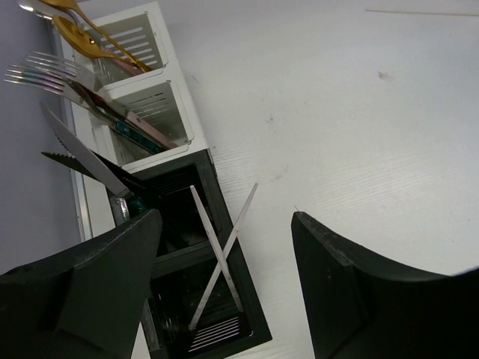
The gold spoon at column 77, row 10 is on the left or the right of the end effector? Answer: Easy: left.
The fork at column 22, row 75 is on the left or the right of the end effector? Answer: Easy: left.
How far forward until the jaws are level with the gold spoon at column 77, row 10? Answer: 250 millimetres more.
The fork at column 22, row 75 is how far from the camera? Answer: Approximately 252 millimetres.
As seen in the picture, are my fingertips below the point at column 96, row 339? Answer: No.
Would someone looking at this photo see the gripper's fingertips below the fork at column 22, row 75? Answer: Yes.
